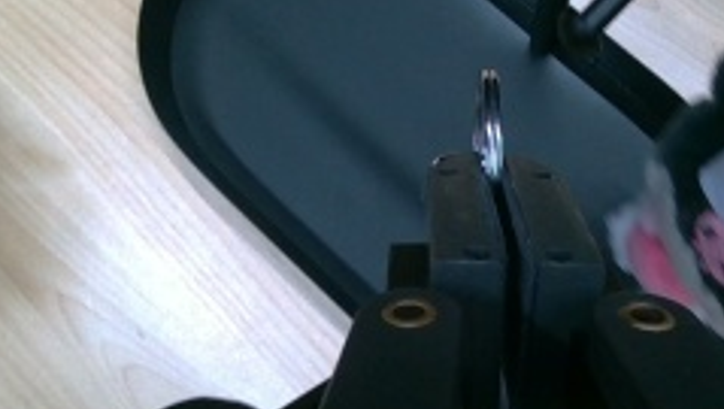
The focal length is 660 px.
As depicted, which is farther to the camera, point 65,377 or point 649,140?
point 65,377

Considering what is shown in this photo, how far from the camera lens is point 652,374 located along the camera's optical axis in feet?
0.20

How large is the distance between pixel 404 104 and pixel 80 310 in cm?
17.5

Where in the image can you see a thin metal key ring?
(489,125)

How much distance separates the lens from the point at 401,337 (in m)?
0.07

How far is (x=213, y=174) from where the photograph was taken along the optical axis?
303mm

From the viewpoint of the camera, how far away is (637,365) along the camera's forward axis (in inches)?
2.46

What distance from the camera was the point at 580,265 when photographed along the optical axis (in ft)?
0.25

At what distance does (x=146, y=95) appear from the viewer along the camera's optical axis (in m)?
0.32

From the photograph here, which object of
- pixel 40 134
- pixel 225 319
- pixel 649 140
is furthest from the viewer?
pixel 40 134

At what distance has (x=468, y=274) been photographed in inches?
3.08

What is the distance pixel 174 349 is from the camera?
306mm

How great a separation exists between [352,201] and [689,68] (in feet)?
0.53

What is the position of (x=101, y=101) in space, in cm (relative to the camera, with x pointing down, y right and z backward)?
(-4.9, -12.2, -32.5)

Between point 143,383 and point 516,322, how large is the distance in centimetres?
26.2

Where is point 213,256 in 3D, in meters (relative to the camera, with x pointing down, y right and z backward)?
(0.023, -0.066, -0.307)

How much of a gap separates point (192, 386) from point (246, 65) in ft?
0.48

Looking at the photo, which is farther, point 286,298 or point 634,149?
point 286,298
